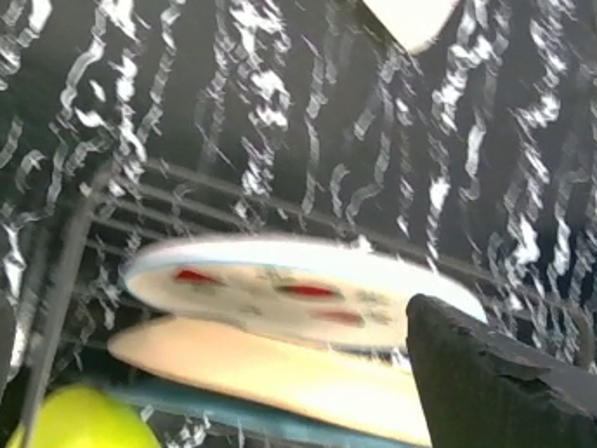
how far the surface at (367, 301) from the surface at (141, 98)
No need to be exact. Best guess: 21cm.
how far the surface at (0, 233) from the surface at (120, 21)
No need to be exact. Best guess: 17cm.
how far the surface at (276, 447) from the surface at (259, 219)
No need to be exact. Best guess: 17cm.
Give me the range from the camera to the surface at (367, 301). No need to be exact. The surface at (367, 301) sits about 40cm away.
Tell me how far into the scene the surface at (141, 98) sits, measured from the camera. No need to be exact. Close to 46cm.
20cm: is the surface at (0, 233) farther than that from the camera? yes
